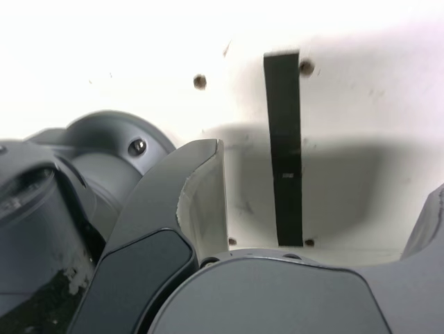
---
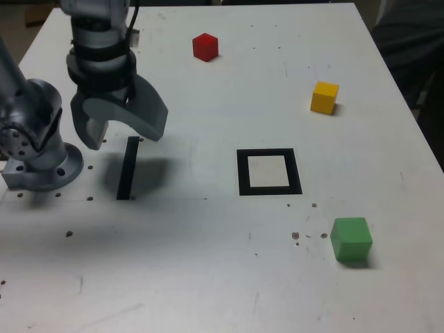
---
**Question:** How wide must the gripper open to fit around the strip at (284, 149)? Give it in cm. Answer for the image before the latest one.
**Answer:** 2.0 centimeters

